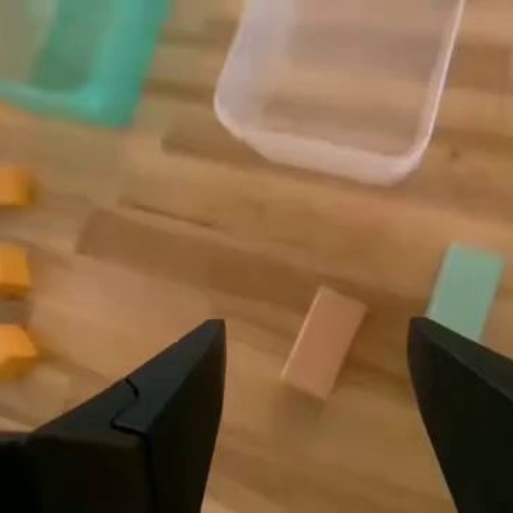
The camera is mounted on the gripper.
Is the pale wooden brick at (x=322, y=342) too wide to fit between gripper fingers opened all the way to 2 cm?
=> yes
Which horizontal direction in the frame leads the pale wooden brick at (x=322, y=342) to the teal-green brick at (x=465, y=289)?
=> right
